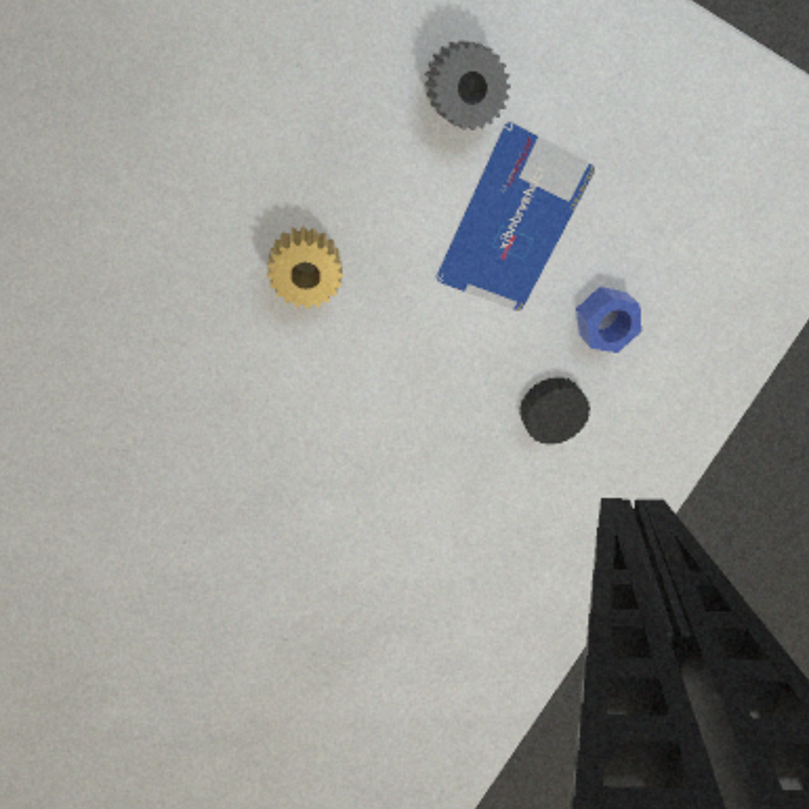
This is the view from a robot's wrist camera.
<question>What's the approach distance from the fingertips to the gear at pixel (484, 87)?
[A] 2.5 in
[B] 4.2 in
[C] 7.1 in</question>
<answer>C</answer>
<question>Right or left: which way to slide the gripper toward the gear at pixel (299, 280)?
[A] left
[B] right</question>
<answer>A</answer>
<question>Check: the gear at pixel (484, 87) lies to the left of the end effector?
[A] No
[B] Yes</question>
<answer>B</answer>
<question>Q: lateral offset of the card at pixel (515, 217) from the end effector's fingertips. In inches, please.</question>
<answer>0.7 in to the left</answer>
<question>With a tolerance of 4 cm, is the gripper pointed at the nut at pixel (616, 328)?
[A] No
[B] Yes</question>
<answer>A</answer>
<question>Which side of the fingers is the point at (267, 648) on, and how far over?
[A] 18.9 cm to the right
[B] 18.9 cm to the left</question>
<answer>B</answer>
